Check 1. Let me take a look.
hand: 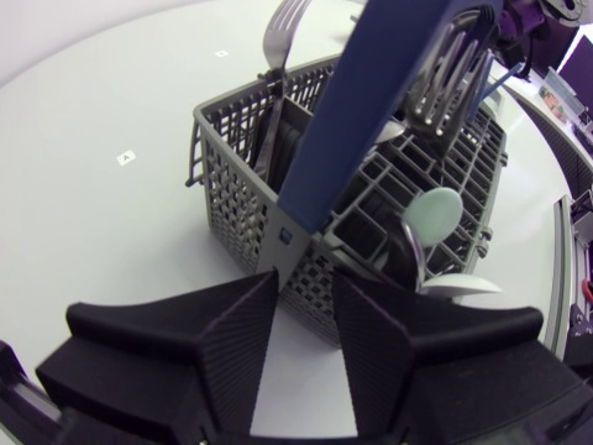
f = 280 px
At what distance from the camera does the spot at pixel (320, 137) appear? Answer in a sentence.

The depth of the spot at pixel (320, 137) is 7.8 centimeters.

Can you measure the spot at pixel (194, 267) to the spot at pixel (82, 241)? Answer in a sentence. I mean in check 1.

Between the spot at pixel (194, 267) and the spot at pixel (82, 241), the distance is 10.4 centimeters.

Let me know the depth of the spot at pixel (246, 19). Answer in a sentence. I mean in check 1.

Relative to the camera, the spot at pixel (246, 19) sits at a depth of 44.6 centimeters.

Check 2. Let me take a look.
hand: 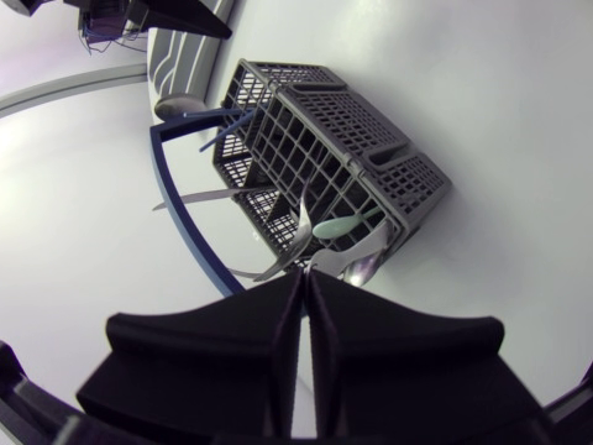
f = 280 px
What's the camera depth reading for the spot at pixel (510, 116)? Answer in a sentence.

Along the camera's viewing axis, the spot at pixel (510, 116) is 17.9 centimeters out.

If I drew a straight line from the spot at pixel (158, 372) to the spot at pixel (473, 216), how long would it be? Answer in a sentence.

A string stretched from the spot at pixel (158, 372) to the spot at pixel (473, 216) would measure 28.3 centimeters.

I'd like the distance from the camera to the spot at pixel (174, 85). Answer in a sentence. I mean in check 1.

The z-distance from the camera to the spot at pixel (174, 85) is 29.9 centimeters.

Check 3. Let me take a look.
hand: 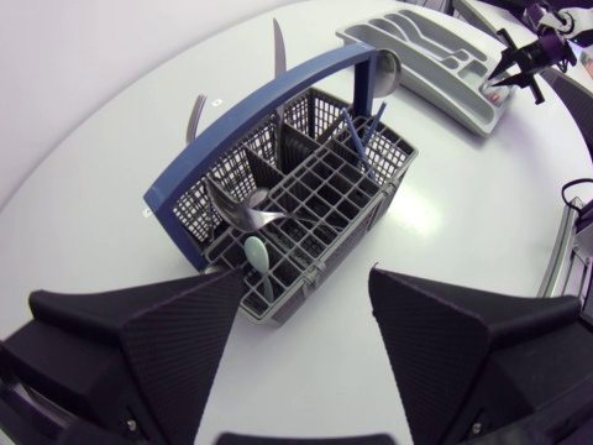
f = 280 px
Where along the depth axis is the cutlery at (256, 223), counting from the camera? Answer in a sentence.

Relative to the camera, the cutlery at (256, 223) sits at a depth of 20.8 centimeters.

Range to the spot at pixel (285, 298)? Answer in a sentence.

From the viewpoint of this photo, the spot at pixel (285, 298) is 20.3 centimeters away.

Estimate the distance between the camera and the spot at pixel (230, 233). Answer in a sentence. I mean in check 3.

Along the camera's viewing axis, the spot at pixel (230, 233) is 21.8 centimeters out.

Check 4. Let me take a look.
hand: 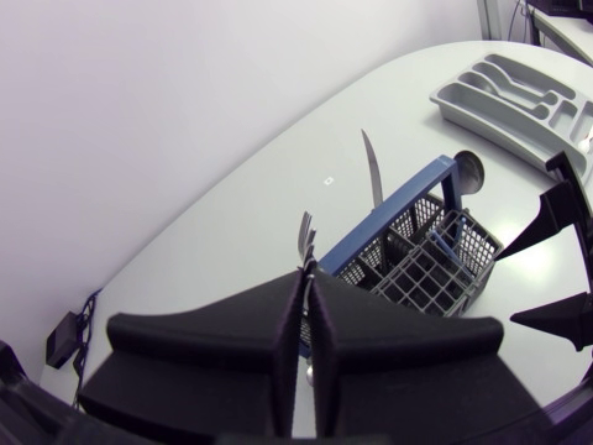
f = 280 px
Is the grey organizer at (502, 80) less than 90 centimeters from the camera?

yes

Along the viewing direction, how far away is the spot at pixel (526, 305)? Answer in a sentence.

The depth of the spot at pixel (526, 305) is 26.7 centimeters.

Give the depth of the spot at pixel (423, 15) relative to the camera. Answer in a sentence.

Seen from the camera, the spot at pixel (423, 15) lies at a depth of 71.5 centimeters.

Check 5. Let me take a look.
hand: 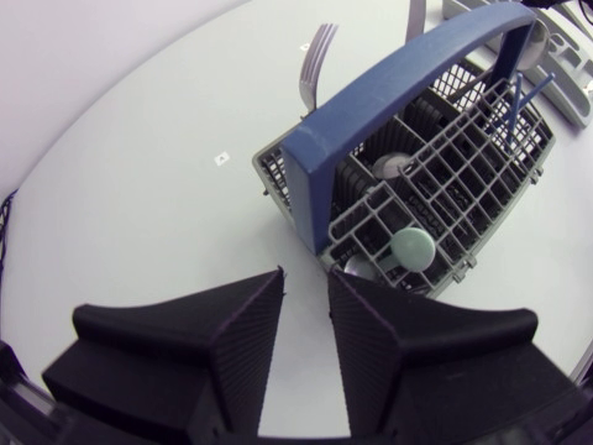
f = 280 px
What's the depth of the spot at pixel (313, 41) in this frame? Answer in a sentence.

Seen from the camera, the spot at pixel (313, 41) lies at a depth of 16.3 centimeters.

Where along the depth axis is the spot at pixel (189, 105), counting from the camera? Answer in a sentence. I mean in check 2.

The camera's distance to the spot at pixel (189, 105) comes out to 25.4 centimeters.

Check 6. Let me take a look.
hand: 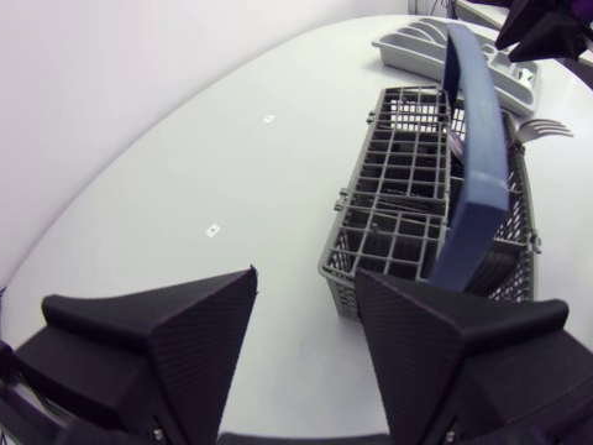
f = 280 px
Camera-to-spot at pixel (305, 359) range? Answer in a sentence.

The spot at pixel (305, 359) sits 25.1 centimeters from the camera.

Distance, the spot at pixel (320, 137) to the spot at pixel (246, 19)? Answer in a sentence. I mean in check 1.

The vector from the spot at pixel (320, 137) to the spot at pixel (246, 19) has a length of 53.9 centimeters.

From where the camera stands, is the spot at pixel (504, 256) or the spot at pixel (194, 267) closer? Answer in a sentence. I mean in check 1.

The nearer to the camera, of the spot at pixel (504, 256) and the spot at pixel (194, 267), is the spot at pixel (194, 267).

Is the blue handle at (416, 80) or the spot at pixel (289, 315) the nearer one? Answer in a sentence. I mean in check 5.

Measured from the camera, the closer of the blue handle at (416, 80) and the spot at pixel (289, 315) is the blue handle at (416, 80).

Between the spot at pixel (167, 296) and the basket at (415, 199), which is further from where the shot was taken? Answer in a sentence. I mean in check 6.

Of the basket at (415, 199) and the spot at pixel (167, 296), the one farther from the camera is the basket at (415, 199).

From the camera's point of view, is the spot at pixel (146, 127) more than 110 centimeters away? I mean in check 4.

no

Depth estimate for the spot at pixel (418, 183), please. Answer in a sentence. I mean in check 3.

The depth at the spot at pixel (418, 183) is 37.2 centimeters.

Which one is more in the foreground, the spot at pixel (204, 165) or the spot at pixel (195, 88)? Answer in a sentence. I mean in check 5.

The spot at pixel (204, 165) and the spot at pixel (195, 88) differ in depth, and the closer of them is the spot at pixel (204, 165).

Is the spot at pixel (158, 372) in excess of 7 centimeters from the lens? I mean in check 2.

no

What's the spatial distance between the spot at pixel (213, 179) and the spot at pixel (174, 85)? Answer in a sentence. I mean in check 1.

The segment joining the spot at pixel (213, 179) and the spot at pixel (174, 85) has a length of 22.9 centimeters.

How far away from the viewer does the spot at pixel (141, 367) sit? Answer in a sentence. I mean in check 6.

The camera's distance to the spot at pixel (141, 367) comes out to 3.8 centimeters.

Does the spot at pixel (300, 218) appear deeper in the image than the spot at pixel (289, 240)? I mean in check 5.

no

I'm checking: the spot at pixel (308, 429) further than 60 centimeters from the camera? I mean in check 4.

no

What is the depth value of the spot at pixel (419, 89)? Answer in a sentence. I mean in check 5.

The spot at pixel (419, 89) is at a depth of 7.9 centimeters.

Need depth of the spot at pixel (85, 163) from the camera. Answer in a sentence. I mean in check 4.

The spot at pixel (85, 163) lies at roughly 53.2 centimeters from the camera.

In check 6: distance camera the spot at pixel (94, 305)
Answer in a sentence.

The spot at pixel (94, 305) has a depth from the camera of 4.7 centimeters.

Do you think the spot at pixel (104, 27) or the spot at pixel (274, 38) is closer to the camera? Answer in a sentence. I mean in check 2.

Weighing the spot at pixel (104, 27) against the spot at pixel (274, 38) for camera distance, the nearer is the spot at pixel (274, 38).

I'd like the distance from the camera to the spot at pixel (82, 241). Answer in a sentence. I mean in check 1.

The distance between the lens and the spot at pixel (82, 241) is 18.4 centimeters.

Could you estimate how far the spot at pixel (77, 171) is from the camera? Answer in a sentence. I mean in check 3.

The spot at pixel (77, 171) sits 42.6 centimeters from the camera.

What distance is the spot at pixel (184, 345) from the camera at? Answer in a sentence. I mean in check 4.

The camera's distance to the spot at pixel (184, 345) comes out to 4.0 centimeters.

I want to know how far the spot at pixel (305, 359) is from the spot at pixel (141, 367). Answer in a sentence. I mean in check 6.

The straight-line distance between the spot at pixel (305, 359) and the spot at pixel (141, 367) is 24.1 centimeters.

